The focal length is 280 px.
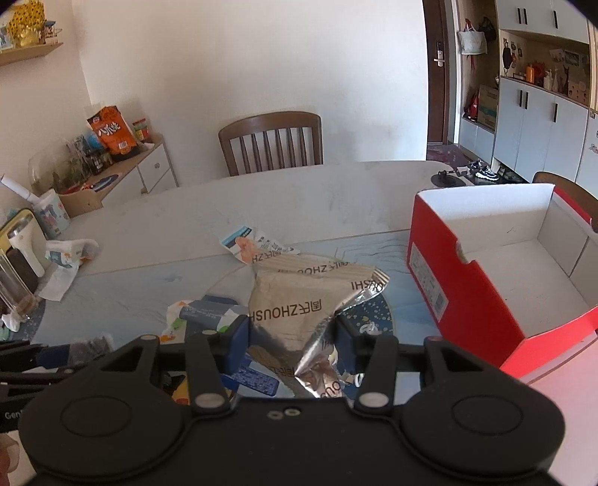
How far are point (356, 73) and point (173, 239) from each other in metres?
1.066

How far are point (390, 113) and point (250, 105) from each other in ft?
2.113

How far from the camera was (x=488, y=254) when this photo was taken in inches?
13.31

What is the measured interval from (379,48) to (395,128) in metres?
0.407

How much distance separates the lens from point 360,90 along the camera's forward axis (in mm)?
1068

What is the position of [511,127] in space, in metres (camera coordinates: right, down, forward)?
(1.840, -1.082, 1.618)

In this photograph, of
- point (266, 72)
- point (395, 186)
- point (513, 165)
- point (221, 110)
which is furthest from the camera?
point (513, 165)

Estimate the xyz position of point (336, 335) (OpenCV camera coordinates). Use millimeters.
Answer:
(20, 37, 125)

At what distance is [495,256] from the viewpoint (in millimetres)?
333

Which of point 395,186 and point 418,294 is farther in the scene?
point 395,186

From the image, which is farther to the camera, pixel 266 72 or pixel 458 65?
pixel 458 65

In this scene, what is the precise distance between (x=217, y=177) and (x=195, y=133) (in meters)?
0.252

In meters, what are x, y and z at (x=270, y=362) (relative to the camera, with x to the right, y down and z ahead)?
(-0.012, 0.055, 0.136)

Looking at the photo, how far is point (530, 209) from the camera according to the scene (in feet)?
1.005

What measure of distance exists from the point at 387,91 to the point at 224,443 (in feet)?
4.483

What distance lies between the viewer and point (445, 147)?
2.634 m

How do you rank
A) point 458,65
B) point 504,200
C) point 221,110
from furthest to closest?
point 458,65, point 221,110, point 504,200

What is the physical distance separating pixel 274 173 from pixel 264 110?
2.180 feet

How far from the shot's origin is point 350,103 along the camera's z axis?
111.1cm

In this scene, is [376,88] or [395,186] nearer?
[395,186]

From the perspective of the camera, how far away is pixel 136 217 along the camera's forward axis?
1.929 feet

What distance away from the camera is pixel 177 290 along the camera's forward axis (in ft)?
1.240

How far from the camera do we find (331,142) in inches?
48.40
